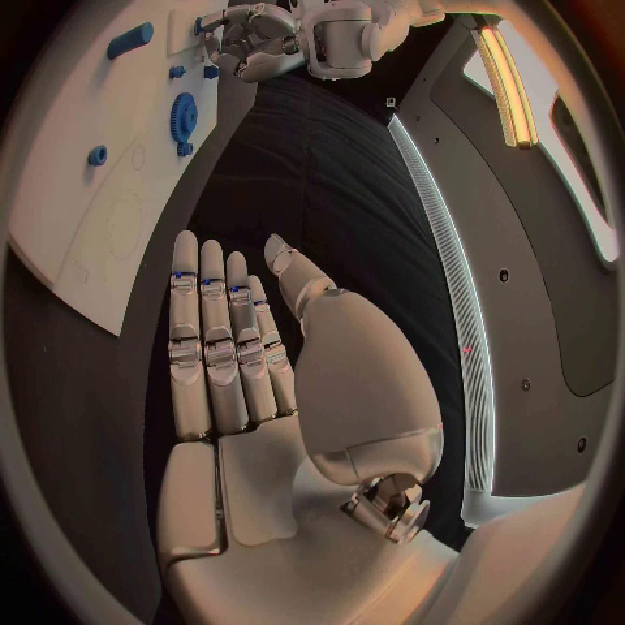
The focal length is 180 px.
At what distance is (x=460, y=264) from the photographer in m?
1.11

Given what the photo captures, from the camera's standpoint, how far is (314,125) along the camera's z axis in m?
1.10

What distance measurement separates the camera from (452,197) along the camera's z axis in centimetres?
120.2

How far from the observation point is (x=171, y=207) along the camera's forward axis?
222 mm

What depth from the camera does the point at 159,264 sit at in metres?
0.23

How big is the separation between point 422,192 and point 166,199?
207.3 centimetres

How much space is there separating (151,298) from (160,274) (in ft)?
0.13

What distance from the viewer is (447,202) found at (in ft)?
4.08

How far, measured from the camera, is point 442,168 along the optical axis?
1306 mm

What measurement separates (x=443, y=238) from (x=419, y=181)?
666mm

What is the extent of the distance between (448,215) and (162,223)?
194.2cm

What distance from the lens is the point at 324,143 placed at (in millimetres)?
1054

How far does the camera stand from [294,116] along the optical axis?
41.47 inches

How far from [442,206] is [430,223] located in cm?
20.7

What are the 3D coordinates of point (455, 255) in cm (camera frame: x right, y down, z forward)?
(125.7, -38.9, 114.4)

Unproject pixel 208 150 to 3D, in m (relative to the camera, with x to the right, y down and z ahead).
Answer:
(-0.223, -0.297, 0.297)

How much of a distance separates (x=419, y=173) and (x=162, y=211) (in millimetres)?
2271

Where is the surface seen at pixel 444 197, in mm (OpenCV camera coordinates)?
(1361, -918, 1271)
